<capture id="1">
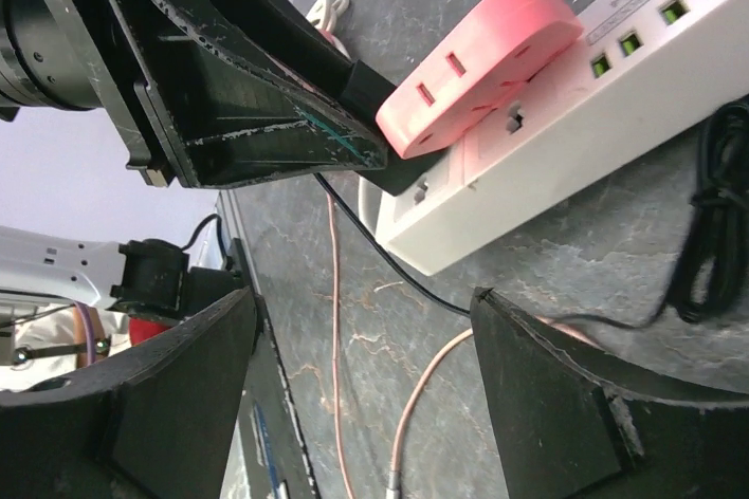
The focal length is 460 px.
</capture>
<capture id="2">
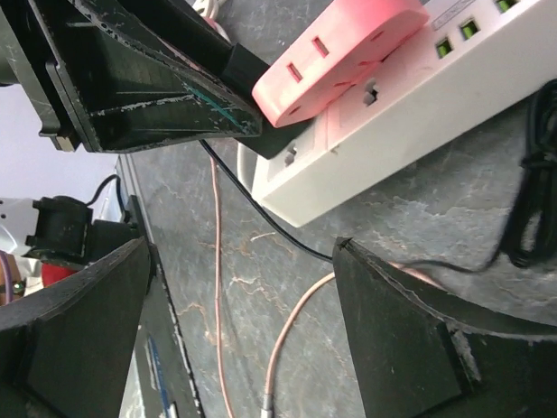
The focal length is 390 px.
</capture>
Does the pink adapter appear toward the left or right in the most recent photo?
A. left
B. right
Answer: B.
